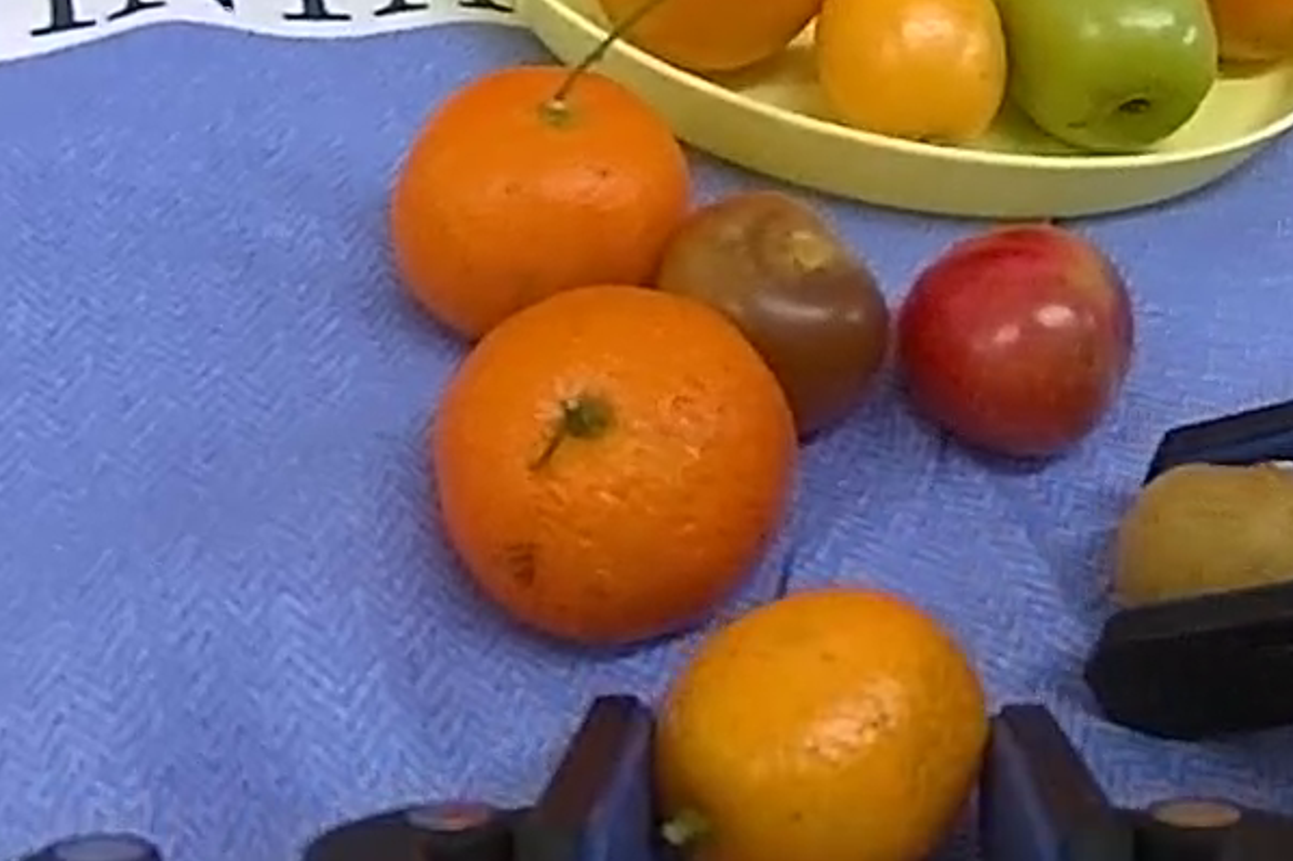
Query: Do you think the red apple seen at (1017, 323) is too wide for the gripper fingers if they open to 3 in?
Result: no
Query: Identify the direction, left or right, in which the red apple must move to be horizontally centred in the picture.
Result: left
